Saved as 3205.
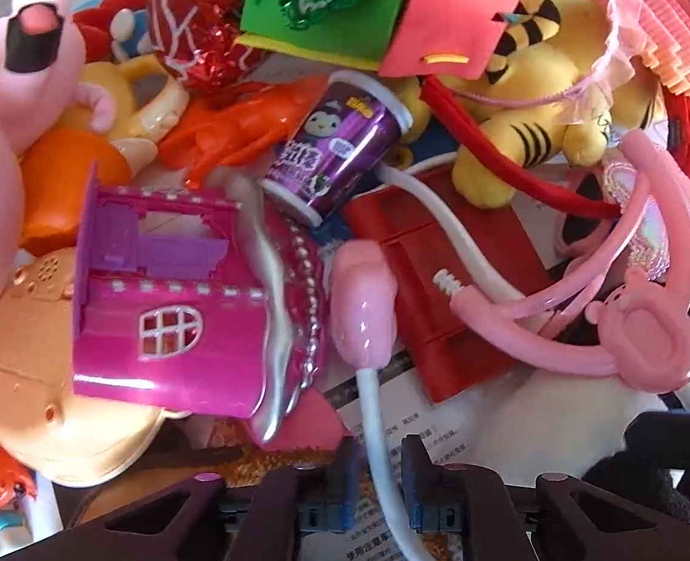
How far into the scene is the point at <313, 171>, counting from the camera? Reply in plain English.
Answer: Approximately 7.6 inches.
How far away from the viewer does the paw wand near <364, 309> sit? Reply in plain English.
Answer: 6.2 inches from the camera.
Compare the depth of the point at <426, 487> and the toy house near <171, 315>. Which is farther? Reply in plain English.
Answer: That would be the toy house near <171, 315>.
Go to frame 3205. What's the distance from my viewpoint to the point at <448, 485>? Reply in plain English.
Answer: The point at <448, 485> sits about 3.6 inches away.
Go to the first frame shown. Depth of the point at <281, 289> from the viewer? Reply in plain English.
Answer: The depth is 6.4 inches.
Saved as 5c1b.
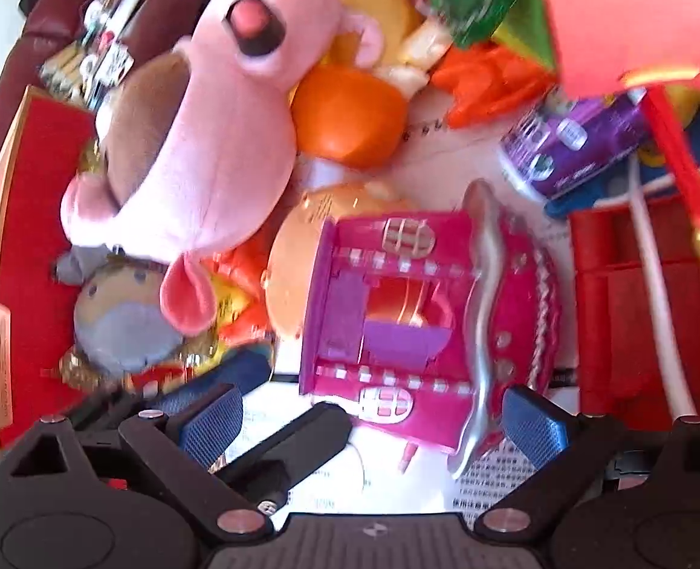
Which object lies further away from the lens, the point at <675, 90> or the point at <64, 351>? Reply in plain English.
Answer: That's the point at <64, 351>.
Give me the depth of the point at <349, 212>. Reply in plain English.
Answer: Roughly 8.8 inches.
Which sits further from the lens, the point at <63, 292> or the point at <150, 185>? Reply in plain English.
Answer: That's the point at <63, 292>.
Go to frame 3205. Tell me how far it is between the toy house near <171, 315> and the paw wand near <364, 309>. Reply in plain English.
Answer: I'd say 2.7 inches.
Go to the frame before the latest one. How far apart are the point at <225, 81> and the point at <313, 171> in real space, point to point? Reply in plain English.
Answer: It comes to 3.8 inches.
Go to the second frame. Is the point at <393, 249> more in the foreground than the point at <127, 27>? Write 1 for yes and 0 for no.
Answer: 1
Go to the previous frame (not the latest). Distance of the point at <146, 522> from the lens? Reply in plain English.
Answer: I'd say 2.9 inches.
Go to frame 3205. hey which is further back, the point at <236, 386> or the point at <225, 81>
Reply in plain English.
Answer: I think the point at <225, 81>.
